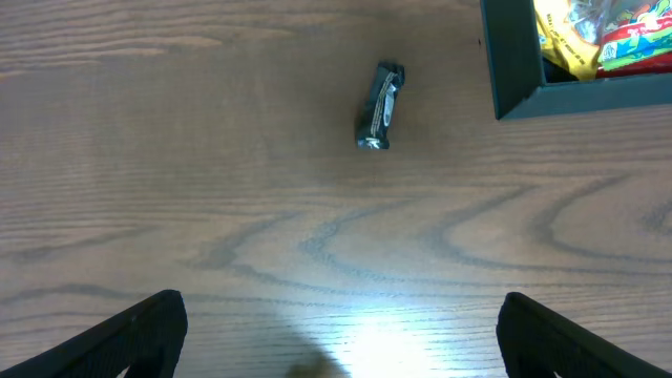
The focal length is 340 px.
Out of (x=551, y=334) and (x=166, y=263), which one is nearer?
(x=551, y=334)

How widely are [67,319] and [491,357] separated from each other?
405 millimetres

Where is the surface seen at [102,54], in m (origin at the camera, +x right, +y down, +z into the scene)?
(-0.252, -0.144, 0.359)

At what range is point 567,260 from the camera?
0.301 metres

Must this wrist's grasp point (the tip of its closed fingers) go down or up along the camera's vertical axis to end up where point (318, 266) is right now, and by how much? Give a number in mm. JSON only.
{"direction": "down", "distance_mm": 38}

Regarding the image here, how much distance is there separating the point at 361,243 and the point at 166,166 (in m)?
0.209

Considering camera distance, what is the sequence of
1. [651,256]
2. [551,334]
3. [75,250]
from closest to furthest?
[551,334]
[651,256]
[75,250]

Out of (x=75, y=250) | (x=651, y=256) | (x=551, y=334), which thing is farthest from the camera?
(x=75, y=250)

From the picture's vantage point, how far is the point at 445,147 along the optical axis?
31.9cm

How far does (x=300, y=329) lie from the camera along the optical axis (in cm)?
31.4

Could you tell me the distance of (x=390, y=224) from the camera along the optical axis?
0.317 metres

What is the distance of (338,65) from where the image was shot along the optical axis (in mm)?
336

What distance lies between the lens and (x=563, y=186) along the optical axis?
0.307 meters

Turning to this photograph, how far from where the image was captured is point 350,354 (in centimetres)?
30.8

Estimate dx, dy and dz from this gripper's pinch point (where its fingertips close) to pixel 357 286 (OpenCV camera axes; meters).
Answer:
(0.018, 0.055, 0.218)

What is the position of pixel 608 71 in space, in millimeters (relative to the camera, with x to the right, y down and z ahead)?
(229, -100, 286)

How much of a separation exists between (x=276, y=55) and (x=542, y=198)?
288 mm

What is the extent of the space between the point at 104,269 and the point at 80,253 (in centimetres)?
3.1

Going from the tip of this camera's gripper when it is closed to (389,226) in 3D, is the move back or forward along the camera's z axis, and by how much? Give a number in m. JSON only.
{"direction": "forward", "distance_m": 0.222}

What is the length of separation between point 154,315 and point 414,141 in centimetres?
27.8

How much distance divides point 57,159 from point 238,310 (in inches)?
9.78

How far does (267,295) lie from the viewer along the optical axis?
0.320 meters

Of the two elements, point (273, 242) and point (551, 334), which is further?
point (273, 242)

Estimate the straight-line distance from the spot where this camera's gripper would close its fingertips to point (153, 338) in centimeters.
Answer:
4.6

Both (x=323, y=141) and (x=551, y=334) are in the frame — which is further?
(x=323, y=141)

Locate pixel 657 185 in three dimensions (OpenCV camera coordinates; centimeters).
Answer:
(28.4, -0.4, 30.1)

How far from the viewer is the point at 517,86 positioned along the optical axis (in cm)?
27.3
